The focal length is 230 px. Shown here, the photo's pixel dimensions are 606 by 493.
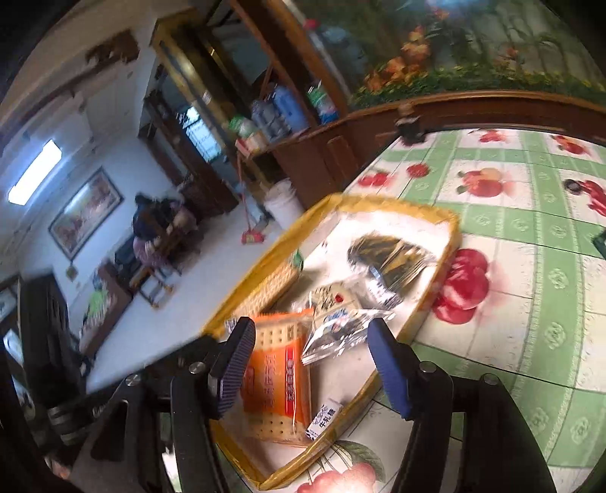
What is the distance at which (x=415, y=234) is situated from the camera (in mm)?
244

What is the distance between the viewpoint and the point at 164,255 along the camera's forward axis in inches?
105.16

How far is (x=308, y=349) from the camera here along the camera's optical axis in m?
0.173

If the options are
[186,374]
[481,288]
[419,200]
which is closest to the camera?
[186,374]

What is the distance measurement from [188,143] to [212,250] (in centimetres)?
180.6

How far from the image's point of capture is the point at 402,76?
0.816m

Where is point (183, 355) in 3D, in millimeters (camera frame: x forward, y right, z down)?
(127, -82, 61)

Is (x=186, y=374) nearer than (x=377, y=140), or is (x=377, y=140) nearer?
(x=186, y=374)

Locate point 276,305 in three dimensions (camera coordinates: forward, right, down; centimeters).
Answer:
(26.8, -3.8, 5.2)

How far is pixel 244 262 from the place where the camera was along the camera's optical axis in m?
2.082

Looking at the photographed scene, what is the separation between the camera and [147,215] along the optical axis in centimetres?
234.0

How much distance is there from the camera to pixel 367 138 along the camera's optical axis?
120.0cm

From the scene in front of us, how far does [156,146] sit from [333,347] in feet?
16.796

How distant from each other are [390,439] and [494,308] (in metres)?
0.131

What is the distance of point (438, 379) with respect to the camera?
66mm

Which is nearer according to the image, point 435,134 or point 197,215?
point 435,134

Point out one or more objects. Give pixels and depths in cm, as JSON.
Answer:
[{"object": "yellow-rimmed tray", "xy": [379, 201], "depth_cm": 26.5}, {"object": "crinkled silver packet", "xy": [341, 334], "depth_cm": 16.9}, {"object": "person", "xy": [151, 231], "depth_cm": 246.7}, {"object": "small blue-and-white packet", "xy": [326, 417], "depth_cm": 13.6}, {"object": "corn-printed packet", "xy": [273, 281], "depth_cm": 24.4}, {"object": "orange cracker packet", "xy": [277, 379], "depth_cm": 16.5}]

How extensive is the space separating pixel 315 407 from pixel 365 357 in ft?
0.195
